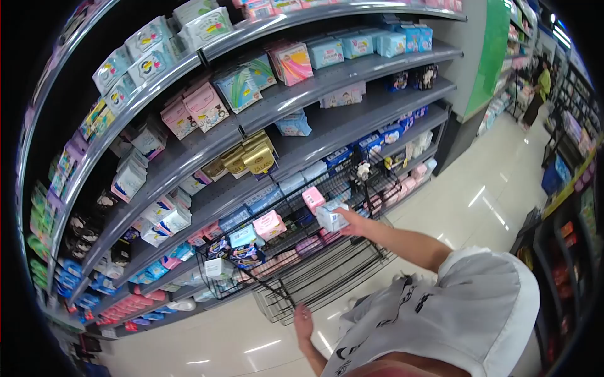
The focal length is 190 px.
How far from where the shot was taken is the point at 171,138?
1.912 ft

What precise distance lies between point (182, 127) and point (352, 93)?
691 millimetres

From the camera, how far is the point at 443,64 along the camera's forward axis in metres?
0.765

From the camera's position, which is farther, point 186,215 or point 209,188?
point 209,188

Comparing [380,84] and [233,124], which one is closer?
[233,124]

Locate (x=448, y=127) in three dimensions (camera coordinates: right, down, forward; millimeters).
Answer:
(1112, -516, 1257)

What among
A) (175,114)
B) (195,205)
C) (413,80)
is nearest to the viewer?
(175,114)

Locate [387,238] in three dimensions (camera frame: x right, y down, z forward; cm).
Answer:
(19.6, 12.8, 47.7)

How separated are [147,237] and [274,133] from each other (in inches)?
27.58

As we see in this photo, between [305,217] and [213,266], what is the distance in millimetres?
561

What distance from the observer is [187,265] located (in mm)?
868

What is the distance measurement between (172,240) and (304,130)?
72.6 centimetres

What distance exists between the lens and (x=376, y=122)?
799 mm

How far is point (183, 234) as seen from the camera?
2.203 ft

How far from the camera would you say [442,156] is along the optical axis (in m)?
1.464

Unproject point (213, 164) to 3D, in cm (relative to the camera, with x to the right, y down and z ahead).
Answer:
(-38.1, -9.6, 66.6)

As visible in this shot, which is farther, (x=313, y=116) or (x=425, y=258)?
(x=313, y=116)

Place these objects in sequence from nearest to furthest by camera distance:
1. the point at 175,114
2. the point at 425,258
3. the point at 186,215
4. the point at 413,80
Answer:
the point at 425,258, the point at 175,114, the point at 186,215, the point at 413,80

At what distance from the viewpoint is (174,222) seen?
577 mm

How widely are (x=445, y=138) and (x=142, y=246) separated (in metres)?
2.074

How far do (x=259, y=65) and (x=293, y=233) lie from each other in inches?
36.11

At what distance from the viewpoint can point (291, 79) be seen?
0.524 m

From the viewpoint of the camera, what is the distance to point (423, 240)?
39.3cm
